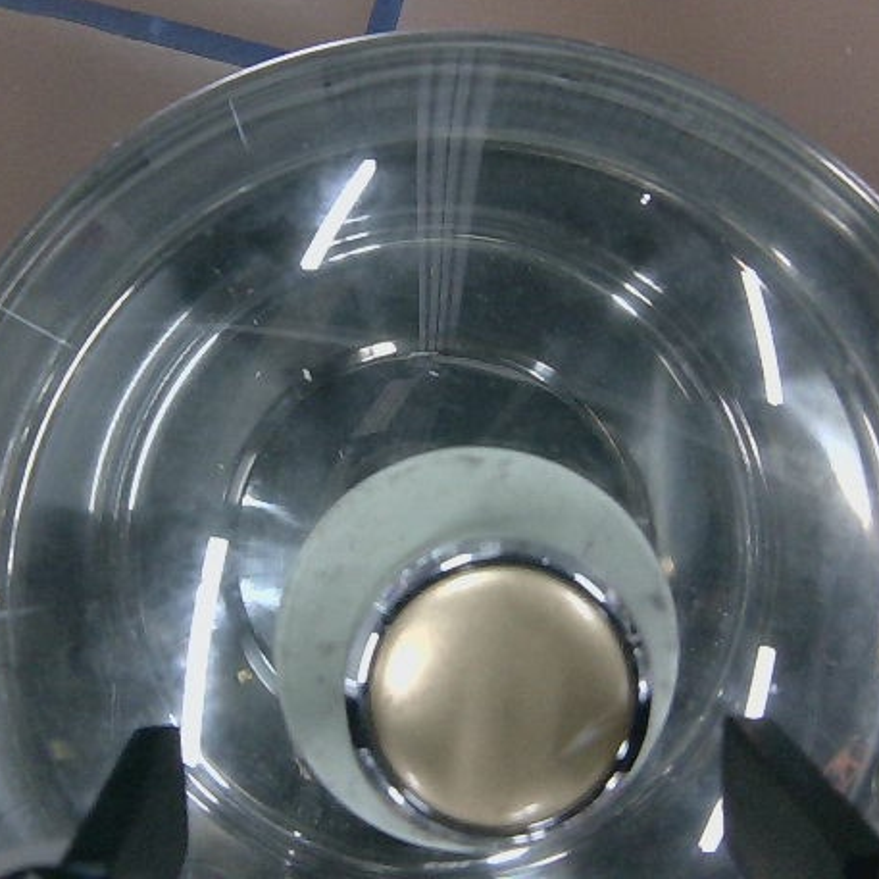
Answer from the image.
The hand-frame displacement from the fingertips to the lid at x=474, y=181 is ten millimetres to the right, one hundred nine millimetres up and sixty millimetres forward.
